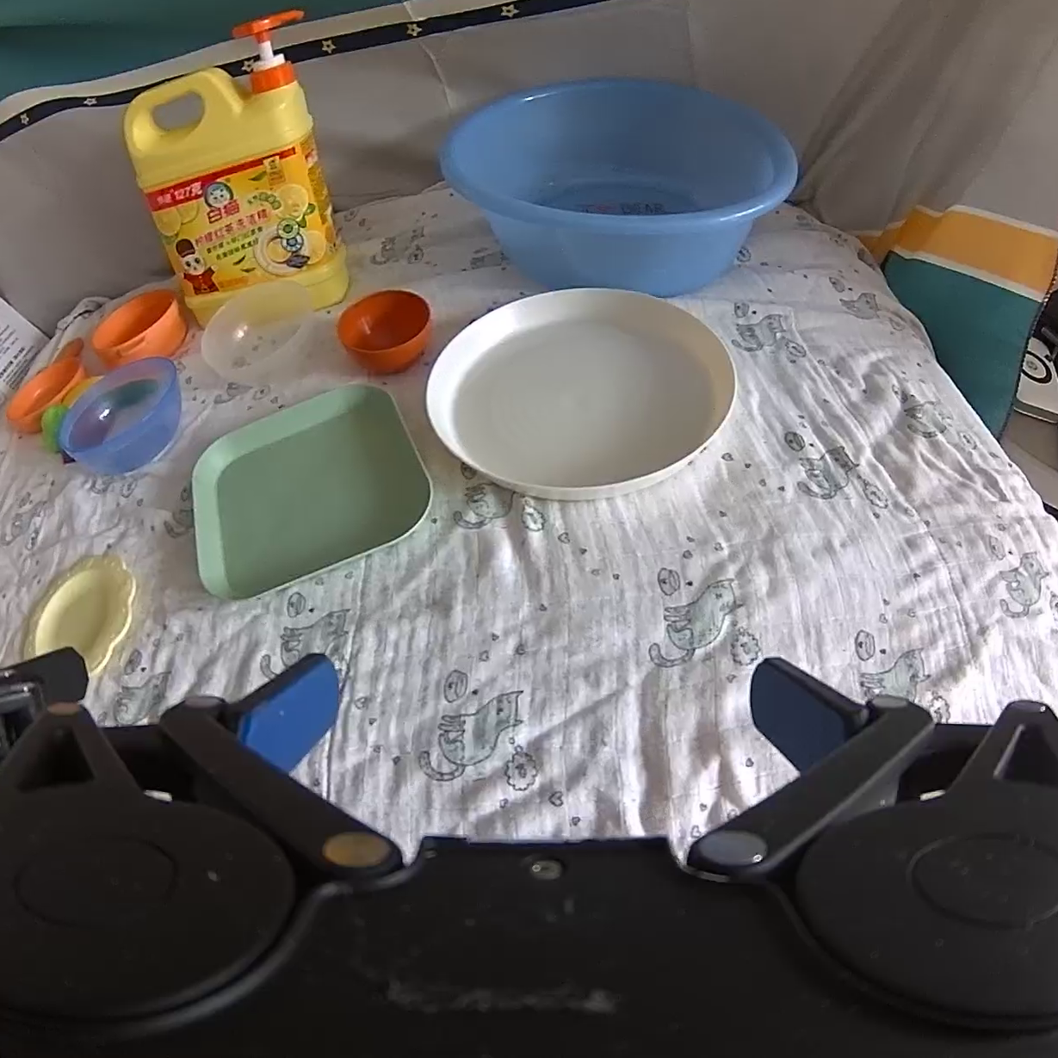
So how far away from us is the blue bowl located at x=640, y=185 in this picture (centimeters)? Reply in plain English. From the viewpoint of this photo, the blue bowl located at x=640, y=185 is 55.5 centimeters away.
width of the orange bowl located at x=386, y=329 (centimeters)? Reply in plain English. The orange bowl located at x=386, y=329 is approximately 6.4 centimeters in width.
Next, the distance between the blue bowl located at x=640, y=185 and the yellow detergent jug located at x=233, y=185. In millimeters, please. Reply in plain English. Measured in 3D, the distance from the blue bowl located at x=640, y=185 to the yellow detergent jug located at x=233, y=185 is 367 millimeters.
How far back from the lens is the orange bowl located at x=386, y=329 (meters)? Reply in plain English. In this image, the depth of the orange bowl located at x=386, y=329 is roughly 0.443 meters.
